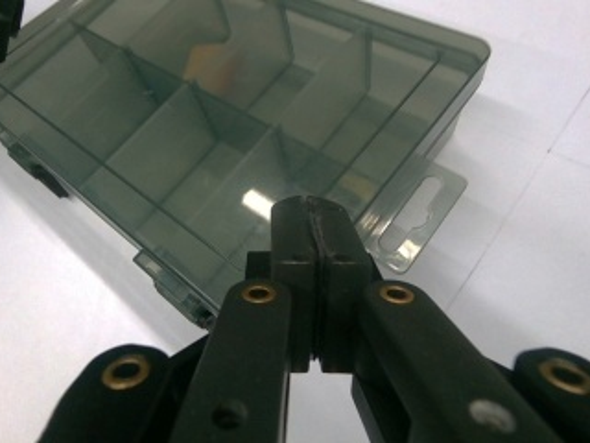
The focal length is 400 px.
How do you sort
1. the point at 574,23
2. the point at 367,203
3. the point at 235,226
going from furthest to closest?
the point at 574,23, the point at 235,226, the point at 367,203

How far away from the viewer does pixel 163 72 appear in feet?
0.58

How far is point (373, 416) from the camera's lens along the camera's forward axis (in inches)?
2.69

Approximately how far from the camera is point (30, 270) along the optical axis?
0.19 meters

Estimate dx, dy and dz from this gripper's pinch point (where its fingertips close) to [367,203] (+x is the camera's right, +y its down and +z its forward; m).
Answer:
(0.021, -0.012, 0.017)

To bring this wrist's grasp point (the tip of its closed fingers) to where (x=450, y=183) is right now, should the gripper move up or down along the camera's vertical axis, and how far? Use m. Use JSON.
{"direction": "up", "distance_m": 0.019}

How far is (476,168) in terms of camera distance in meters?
0.18

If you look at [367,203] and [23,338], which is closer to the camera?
[367,203]

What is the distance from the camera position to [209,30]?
0.702 ft

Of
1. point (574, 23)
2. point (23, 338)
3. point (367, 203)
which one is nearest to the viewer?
point (367, 203)

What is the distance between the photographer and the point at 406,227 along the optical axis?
132mm

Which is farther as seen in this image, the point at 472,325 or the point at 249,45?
the point at 249,45

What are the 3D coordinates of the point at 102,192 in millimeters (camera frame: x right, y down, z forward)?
(-72, -11, 146)

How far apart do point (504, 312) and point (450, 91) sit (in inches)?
3.22

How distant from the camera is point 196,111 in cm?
17.8

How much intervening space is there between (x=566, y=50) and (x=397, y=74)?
0.09 meters

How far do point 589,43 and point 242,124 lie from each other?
170mm

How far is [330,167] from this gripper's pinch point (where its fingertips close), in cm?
4.0

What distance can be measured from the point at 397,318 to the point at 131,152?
0.13 metres

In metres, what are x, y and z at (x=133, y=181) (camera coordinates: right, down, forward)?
(-0.070, -0.017, 0.170)

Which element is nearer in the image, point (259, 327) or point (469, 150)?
point (259, 327)

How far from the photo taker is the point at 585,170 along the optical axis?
169 mm

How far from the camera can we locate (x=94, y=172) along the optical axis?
0.486 feet

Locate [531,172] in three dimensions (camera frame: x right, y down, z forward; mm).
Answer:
(98, -20, 172)

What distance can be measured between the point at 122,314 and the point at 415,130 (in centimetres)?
14.0

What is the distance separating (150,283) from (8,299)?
7.3cm

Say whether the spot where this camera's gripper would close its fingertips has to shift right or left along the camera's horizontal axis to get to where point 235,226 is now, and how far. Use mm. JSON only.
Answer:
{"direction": "left", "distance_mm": 25}
